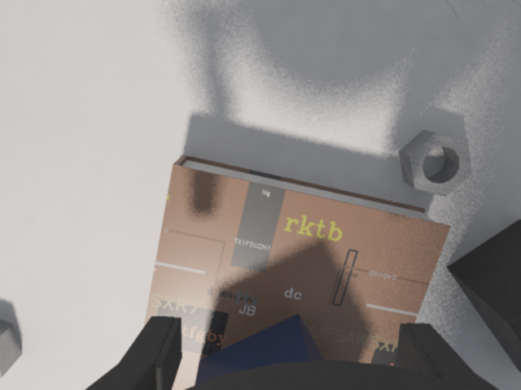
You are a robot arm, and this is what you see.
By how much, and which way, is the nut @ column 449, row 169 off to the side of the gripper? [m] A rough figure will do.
0.08m to the right
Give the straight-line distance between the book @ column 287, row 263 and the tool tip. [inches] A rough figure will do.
2in
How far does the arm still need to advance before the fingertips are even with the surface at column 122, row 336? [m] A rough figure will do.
0.07m
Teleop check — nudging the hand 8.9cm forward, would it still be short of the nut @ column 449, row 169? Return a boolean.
false
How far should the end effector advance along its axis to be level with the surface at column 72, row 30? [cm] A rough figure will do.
6cm
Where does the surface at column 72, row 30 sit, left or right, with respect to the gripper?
left
